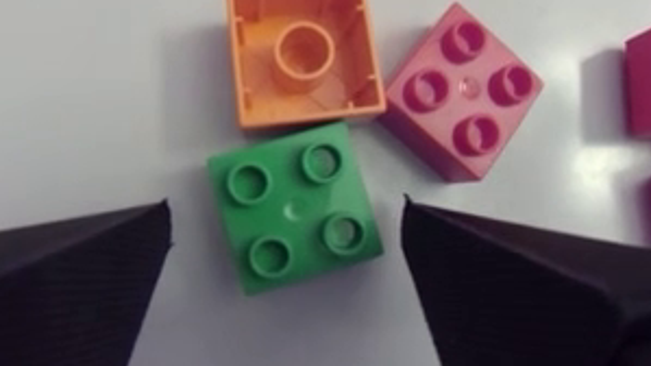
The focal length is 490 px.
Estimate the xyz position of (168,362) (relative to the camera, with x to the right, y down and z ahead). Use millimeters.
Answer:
(-40, 49, 120)

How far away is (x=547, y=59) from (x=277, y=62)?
3.35 inches

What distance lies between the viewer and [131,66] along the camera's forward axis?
0.392ft

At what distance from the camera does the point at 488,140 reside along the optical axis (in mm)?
113

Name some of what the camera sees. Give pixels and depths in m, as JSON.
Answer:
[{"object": "orange brick", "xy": [303, 51], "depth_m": 0.109}, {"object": "green brick", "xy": [292, 203], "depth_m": 0.105}]

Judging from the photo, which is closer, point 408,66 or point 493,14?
point 408,66

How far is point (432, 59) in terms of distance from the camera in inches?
4.34

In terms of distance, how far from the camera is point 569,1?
13.7 cm

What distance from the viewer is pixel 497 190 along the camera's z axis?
0.132m

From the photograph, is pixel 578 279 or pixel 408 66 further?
pixel 408 66

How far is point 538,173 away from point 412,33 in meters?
0.054

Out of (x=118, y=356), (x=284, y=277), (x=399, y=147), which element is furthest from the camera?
(x=399, y=147)

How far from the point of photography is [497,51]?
0.371 ft

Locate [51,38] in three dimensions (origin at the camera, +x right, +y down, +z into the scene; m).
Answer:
(-0.076, -0.037, 0.116)

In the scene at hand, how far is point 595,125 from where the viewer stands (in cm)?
13.7

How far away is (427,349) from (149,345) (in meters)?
0.074

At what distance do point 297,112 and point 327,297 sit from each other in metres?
0.049

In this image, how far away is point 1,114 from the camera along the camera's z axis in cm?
11.4
